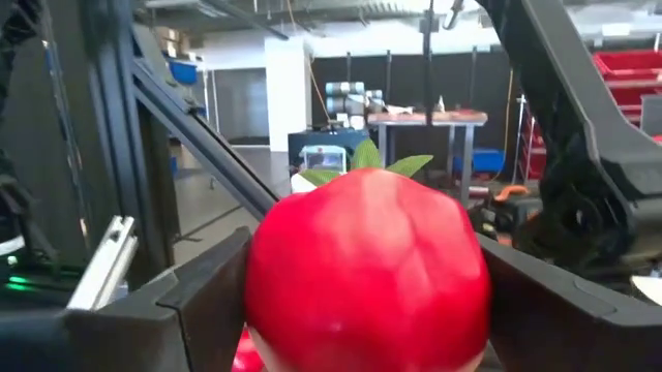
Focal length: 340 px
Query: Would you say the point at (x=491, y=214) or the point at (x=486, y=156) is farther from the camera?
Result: I'd go with the point at (x=486, y=156).
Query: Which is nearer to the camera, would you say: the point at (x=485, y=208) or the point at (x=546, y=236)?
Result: The point at (x=546, y=236), it seems.
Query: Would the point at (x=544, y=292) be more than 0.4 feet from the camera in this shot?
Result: Nope
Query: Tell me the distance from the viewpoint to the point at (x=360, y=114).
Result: Roughly 7.0 feet.
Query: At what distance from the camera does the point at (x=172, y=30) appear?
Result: Approximately 13.6 feet.
